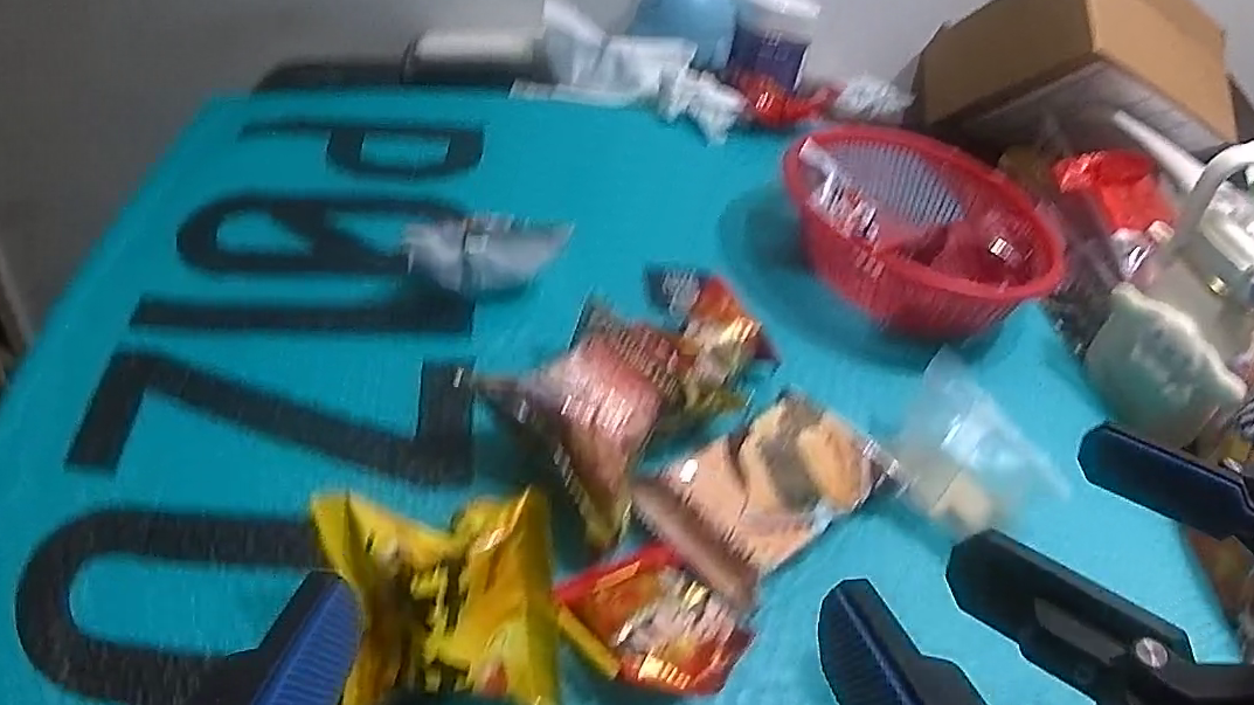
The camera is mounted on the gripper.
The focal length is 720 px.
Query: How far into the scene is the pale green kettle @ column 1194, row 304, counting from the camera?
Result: 285 mm
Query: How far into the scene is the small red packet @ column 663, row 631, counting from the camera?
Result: 211 mm
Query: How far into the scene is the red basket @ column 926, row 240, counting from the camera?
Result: 372 mm
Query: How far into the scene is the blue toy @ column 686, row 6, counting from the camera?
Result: 511 mm
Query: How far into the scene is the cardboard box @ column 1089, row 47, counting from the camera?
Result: 386 mm
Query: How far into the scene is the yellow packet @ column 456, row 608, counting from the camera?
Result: 186 mm
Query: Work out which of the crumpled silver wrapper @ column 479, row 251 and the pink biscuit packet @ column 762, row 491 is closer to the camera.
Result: the pink biscuit packet
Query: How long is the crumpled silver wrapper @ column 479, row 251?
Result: 71 mm
